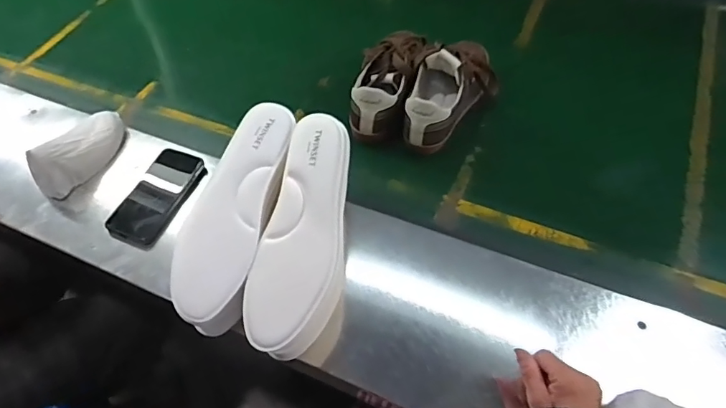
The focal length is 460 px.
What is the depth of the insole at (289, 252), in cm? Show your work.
Edges: (344, 127), (272, 357)
Actual size across the view ≈ 26.8 cm
Apparent size = sqrt((344 - 272)^2 + (357 - 127)^2) = 241 px
Distance = focal length * actual size / apparent size = 460 * 26.8 / 241 = 51.2 cm
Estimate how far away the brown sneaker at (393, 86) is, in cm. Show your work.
Edges: (401, 30), (364, 141)
Actual size across the view ≈ 19.4 cm
Apparent size = sqrt((401 - 364)^2 + (141 - 30)^2) = 117 px
Distance = focal length * actual size / apparent size = 460 * 19.4 / 117 = 76.3 cm
